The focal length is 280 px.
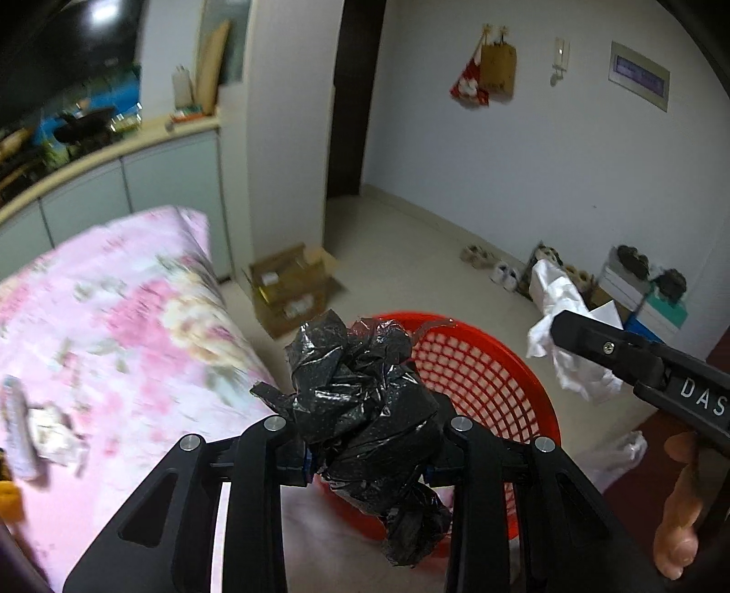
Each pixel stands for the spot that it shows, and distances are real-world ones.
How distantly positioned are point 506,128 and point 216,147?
60.13 inches

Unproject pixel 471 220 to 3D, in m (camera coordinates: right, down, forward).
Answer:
(0.720, -0.563, 1.757)

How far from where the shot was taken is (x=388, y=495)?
63 mm

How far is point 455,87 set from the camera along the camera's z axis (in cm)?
129.0

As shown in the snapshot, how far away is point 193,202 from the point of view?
0.886 metres

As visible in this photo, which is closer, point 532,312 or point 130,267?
point 130,267

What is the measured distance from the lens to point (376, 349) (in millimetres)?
81

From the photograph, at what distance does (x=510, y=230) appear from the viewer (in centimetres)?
157.5

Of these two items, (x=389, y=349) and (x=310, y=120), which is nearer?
(x=389, y=349)

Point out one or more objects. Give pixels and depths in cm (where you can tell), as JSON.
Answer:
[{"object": "red mesh basket", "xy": [492, 377]}, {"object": "cardboard box", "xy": [292, 287], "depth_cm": 95.9}, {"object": "pink floral cloth", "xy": [106, 319]}, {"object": "crumpled black plastic bag", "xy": [365, 410], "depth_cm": 6.4}, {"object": "white bag", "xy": [579, 371]}]

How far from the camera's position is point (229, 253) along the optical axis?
1.151 m

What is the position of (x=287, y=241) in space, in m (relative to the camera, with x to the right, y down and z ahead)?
(-0.293, -0.234, 1.027)

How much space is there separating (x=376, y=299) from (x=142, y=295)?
1121 mm

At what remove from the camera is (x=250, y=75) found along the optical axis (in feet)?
1.781

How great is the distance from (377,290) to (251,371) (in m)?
1.169

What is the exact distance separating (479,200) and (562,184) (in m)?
0.582

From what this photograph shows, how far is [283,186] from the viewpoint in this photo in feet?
2.850

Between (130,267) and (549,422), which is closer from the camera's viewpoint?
(549,422)
